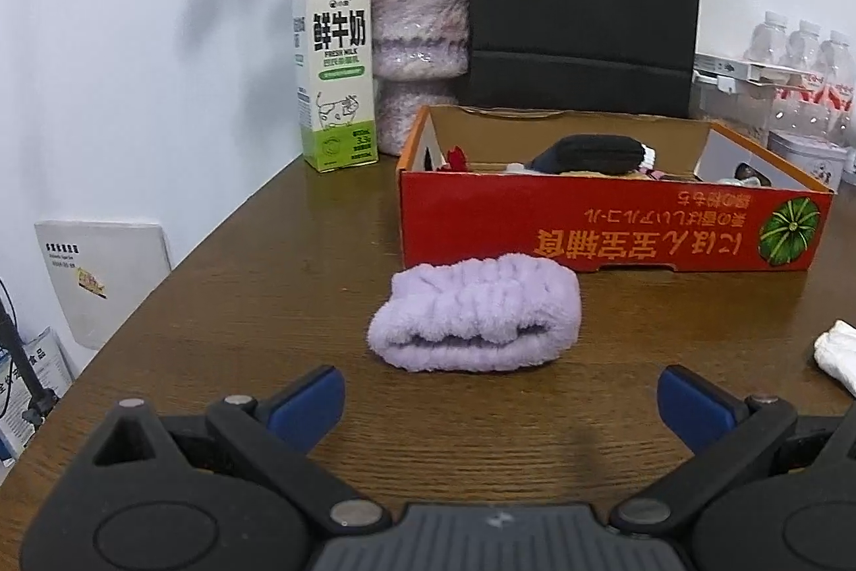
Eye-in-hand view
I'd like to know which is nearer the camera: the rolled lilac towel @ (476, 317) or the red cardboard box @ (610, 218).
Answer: The rolled lilac towel
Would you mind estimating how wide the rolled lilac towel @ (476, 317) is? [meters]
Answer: 0.059 m
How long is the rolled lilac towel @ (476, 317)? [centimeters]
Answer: 10.1 cm
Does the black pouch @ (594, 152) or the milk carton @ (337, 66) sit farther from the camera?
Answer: The milk carton
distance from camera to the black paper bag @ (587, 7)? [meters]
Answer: 0.489 m
